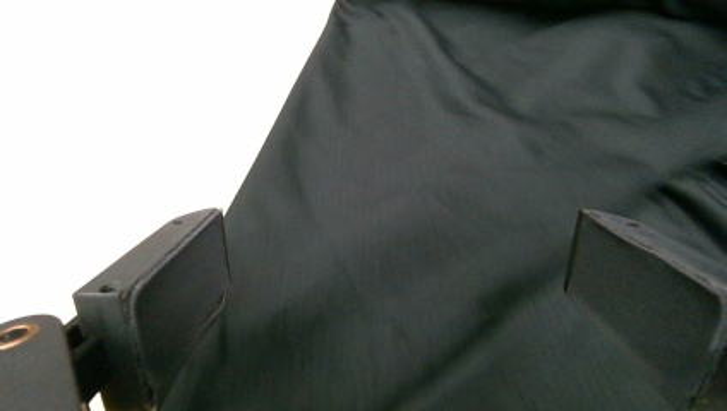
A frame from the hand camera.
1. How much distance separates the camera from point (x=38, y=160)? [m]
0.152m
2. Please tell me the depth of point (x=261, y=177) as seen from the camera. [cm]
14.4cm
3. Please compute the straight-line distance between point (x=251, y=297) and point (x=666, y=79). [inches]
7.8in
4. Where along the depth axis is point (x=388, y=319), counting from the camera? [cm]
11.5cm
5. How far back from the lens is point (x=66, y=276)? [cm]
12.6cm
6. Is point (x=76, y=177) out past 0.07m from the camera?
yes
